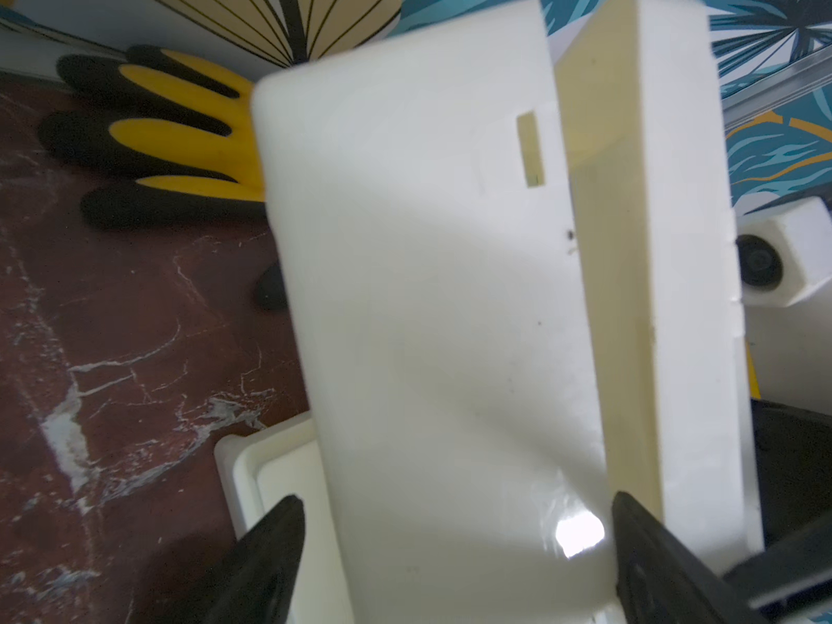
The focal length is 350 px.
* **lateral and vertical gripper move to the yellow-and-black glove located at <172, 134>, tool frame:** 0.147 m to the left and 0.083 m up.
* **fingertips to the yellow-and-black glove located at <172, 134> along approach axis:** 0.140 m.
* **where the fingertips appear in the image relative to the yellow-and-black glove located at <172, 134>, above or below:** Below.
